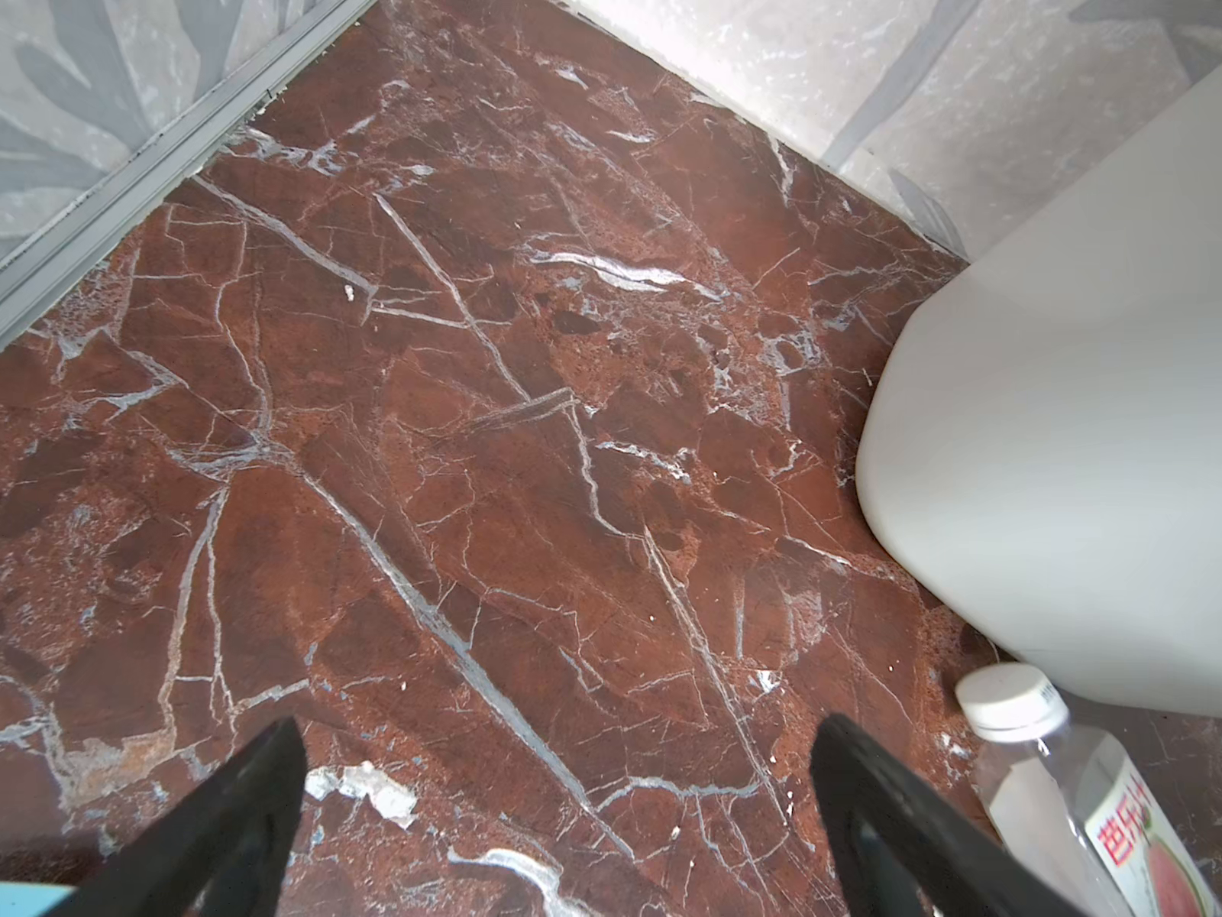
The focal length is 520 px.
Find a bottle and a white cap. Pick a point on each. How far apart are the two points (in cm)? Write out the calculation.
Bottle: at (1074, 810), depth ~ 22.7 cm
White cap: at (1007, 695), depth ~ 25.2 cm
Offset across the image ~ 3.7 cm
Depth offset = 25.2 - 22.7 = 2.5 cm
Straight-line distance = sqrt(offset across the image**2 + depth offset**2) = sqrt(3.7**2 + 2.5**2) = 4.5 cm
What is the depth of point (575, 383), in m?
0.28
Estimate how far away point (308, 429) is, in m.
0.24
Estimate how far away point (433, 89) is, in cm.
32.5
